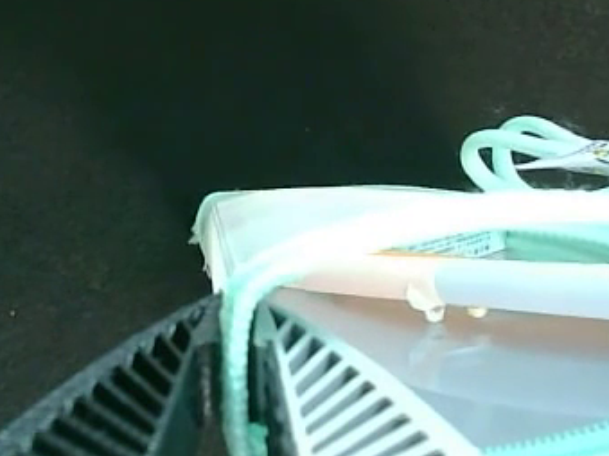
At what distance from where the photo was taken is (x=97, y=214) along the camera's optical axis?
0.263 meters

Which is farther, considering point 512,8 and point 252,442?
point 512,8

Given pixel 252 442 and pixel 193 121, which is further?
pixel 193 121

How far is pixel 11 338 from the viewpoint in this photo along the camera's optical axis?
0.259m

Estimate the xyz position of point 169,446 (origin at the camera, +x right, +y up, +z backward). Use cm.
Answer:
(-1.8, -2.9, -10.8)

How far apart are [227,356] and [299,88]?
158mm

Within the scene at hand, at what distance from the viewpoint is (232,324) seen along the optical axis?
0.414 feet

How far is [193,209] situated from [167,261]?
0.019m

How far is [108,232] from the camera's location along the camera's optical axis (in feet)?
0.862

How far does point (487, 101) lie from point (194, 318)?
173 mm

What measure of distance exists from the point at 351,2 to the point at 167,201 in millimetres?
91

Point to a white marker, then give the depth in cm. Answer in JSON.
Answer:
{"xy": [539, 295], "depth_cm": 13.5}

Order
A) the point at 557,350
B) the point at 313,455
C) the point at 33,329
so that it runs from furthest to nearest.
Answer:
the point at 33,329, the point at 557,350, the point at 313,455

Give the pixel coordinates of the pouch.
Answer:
[593,392]

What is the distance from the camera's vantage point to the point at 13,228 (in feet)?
0.854

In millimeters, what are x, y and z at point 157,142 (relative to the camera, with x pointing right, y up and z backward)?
(-48, 28, -265)

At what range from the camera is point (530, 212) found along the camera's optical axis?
12.6 cm

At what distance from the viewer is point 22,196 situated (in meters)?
0.261

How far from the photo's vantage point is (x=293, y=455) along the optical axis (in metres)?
0.097
